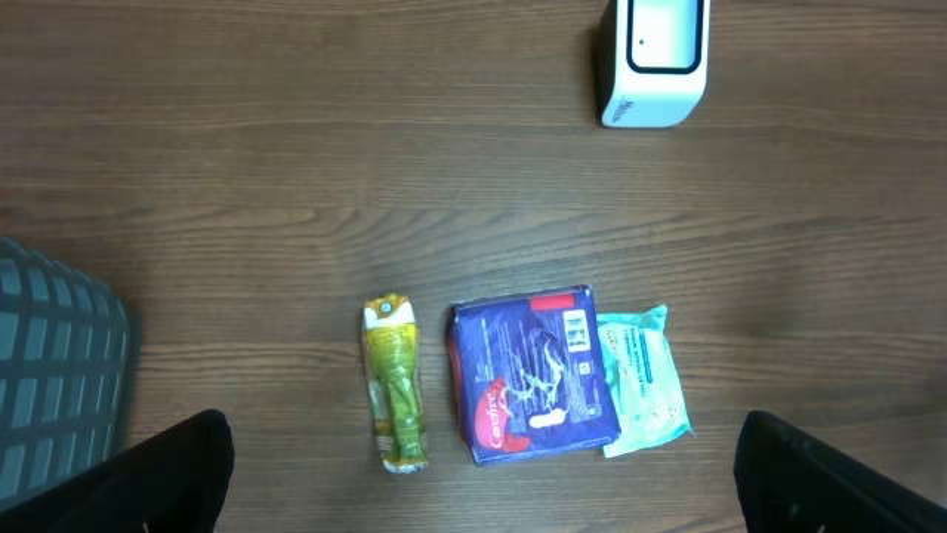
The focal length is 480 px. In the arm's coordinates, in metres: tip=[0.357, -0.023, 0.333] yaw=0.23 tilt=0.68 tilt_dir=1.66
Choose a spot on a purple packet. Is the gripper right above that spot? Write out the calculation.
Purple packet: at (530, 387)
Where the gripper would land: (429, 388)
Gap right in the image ≈ 0.078 m
Gap up in the image ≈ 0.003 m
Image right, in the arm's axes = (cos(yaw), sin(yaw)) = (cos(0.23), sin(0.23)) = (0.974, 0.228)
Image up, in the arm's axes = (-sin(yaw), cos(yaw)) = (-0.228, 0.974)
Move = gap right × image right + gap up × image up = 0.078 × (0.974, 0.228) + 0.003 × (-0.228, 0.974) = (0.075, 0.021) m
Target = tip + move = (0.357, -0.023) + (0.075, 0.021) = (0.432, -0.002) m
Distance to move = √(0.075² + 0.021²) = 0.078 m
Lined up (within 0.02 m)? 0.078 ≥ 0.02, so no
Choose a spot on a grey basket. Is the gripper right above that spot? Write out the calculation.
Grey basket: at (70, 339)
Where the gripper would land: (429, 388)
Gap right in the image ≈ -0.238 m
Gap up in the image ≈ 0.030 m
Image right, in the arm's axes = (cos(yaw), sin(yaw)) = (cos(0.23), sin(0.23)) = (0.974, 0.228)
Image up, in the arm's axes = (-sin(yaw), cos(yaw)) = (-0.228, 0.974)
Move = gap right × image right + gap up × image up = -0.238 × (0.974, 0.228) + 0.030 × (-0.228, 0.974) = (-0.239, -0.025) m
Target = tip + move = (0.357, -0.023) + (-0.239, -0.025) = (0.118, -0.048) m
Distance to move = √((-0.239)² + (-0.025)²) = 0.240 m
Lined up (within 0.02 m)? 0.240 ≥ 0.02, so no
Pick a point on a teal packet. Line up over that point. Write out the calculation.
Teal packet: at (642, 379)
Where the gripper would land: (429, 388)
Gap right in the image ≈ 0.183 m
Gap up in the image ≈ 0.010 m
Image right, in the arm's axes = (cos(yaw), sin(yaw)) = (cos(0.23), sin(0.23)) = (0.974, 0.228)
Image up, in the arm's axes = (-sin(yaw), cos(yaw)) = (-0.228, 0.974)
Move = gap right × image right + gap up × image up = 0.183 × (0.974, 0.228) + 0.010 × (-0.228, 0.974) = (0.176, 0.051) m
Target = tip + move = (0.357, -0.023) + (0.176, 0.051) = (0.533, 0.028) m
Distance to move = √(0.176² + 0.051²) = 0.183 m
Lined up before moving (within 0.02 m)? 0.183 ≥ 0.02, so no
